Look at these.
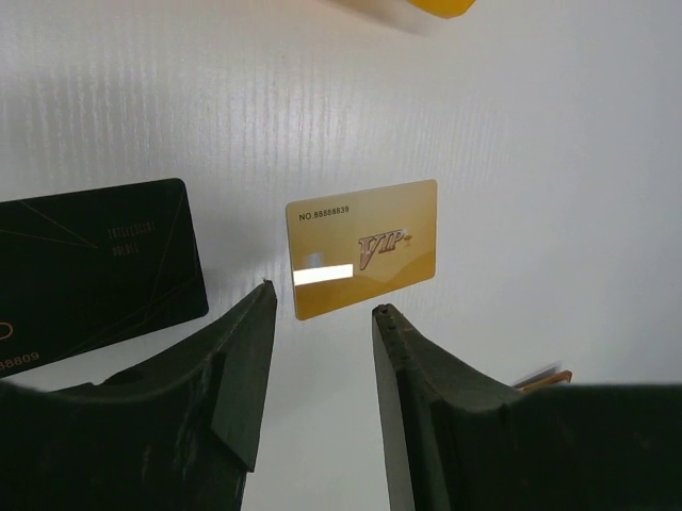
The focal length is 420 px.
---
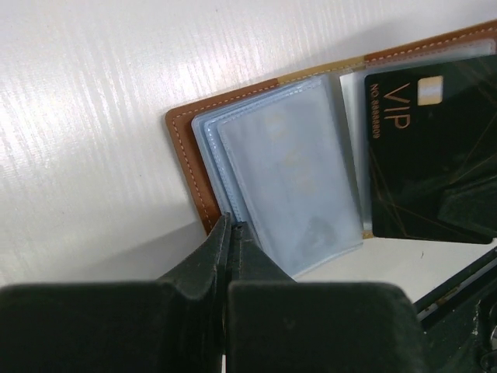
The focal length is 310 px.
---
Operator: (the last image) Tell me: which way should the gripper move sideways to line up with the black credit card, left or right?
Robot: Right
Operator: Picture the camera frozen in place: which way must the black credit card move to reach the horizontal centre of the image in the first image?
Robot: Right
